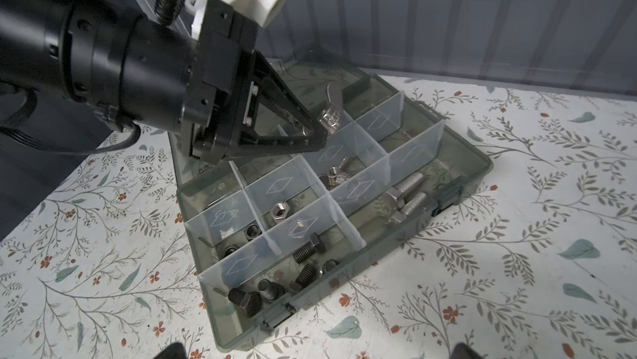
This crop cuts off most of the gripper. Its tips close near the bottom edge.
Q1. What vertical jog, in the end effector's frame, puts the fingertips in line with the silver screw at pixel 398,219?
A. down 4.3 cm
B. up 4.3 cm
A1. A.

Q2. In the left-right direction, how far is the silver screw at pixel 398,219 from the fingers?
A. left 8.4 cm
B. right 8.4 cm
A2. B.

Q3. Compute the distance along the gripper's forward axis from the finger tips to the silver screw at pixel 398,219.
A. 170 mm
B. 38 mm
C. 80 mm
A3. A.

